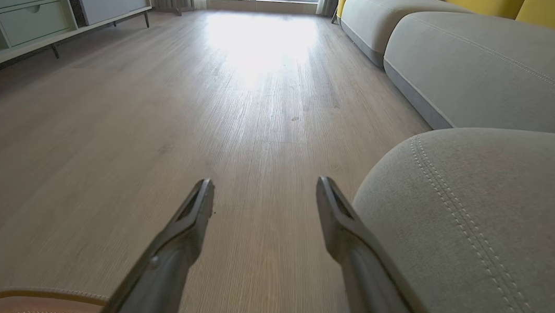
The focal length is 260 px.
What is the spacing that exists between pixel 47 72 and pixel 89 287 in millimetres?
1391

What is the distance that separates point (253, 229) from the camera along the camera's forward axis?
1.962 feet

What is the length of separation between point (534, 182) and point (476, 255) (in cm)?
9.1

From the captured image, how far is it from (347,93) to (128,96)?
1.007m

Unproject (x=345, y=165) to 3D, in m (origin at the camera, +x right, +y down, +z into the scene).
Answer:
(0.209, 0.028, 0.809)

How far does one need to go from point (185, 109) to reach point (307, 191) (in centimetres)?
62.9

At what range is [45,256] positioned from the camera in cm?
50.3

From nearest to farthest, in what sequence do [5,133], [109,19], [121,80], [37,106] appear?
[5,133] → [37,106] → [121,80] → [109,19]

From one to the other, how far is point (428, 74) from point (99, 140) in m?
1.188

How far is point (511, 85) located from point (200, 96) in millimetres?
1045

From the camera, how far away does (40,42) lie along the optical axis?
112.9cm

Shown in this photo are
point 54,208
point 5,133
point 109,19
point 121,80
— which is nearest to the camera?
point 54,208

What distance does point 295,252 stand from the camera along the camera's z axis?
22.13 inches

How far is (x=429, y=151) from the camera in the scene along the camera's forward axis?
286 millimetres

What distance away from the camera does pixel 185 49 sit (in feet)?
5.550

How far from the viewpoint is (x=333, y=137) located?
931 mm

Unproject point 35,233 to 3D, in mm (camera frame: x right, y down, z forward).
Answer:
(-544, 175, 542)

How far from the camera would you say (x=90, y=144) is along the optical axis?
0.807 metres

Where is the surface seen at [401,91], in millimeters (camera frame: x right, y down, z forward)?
(560, -295, 1187)

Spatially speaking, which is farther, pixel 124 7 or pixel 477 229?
pixel 124 7

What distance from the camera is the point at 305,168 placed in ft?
2.568

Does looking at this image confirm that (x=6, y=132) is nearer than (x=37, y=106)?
Yes

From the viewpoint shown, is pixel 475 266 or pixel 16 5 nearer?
pixel 475 266
